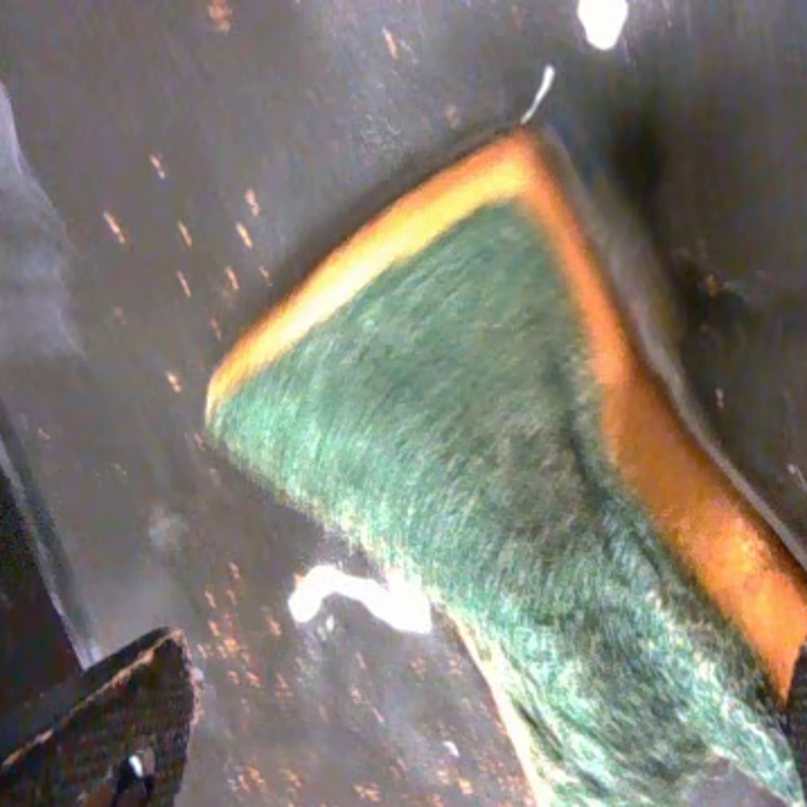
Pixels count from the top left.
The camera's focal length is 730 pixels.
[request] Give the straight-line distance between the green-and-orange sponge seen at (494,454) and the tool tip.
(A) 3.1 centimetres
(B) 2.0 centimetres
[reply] A
